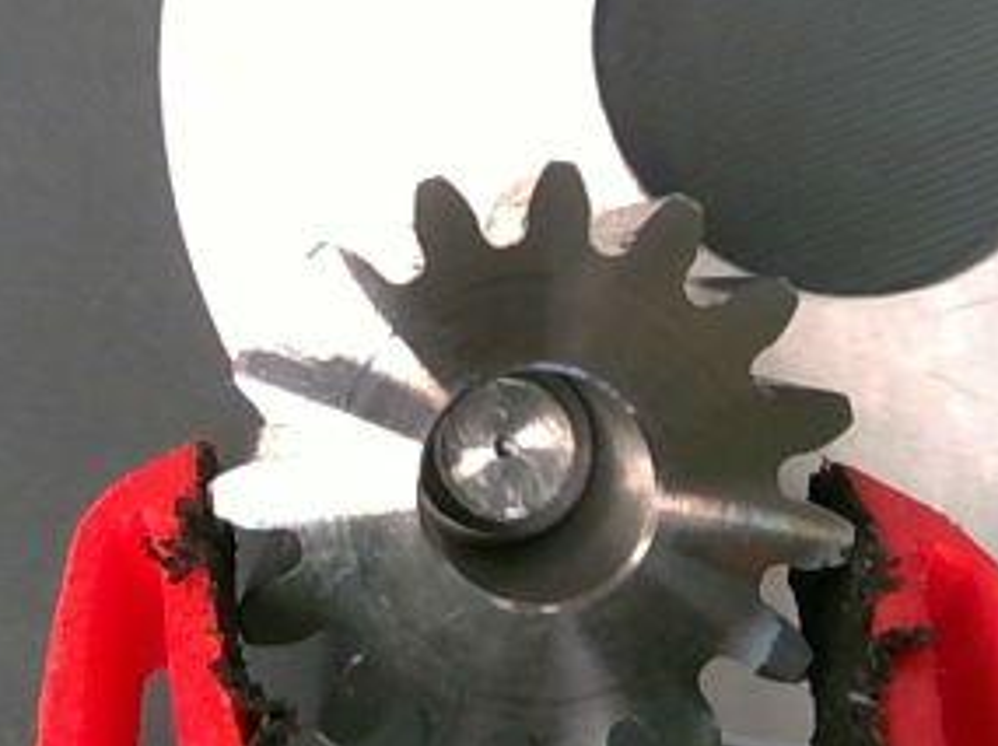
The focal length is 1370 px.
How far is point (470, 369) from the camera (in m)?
0.086
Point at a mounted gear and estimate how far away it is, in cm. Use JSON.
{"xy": [534, 506], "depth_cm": 8.8}
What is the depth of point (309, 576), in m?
0.084
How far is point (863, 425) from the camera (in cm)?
13.2
